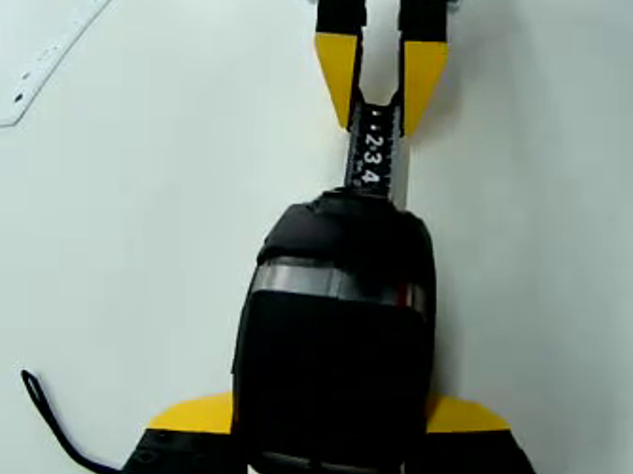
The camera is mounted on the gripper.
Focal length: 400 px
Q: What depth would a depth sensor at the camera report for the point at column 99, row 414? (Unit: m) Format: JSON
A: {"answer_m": 0.154}
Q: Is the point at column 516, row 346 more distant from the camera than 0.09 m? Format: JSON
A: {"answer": true}
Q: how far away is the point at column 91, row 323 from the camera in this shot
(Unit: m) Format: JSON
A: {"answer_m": 0.175}
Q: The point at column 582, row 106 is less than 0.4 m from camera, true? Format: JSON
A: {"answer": true}
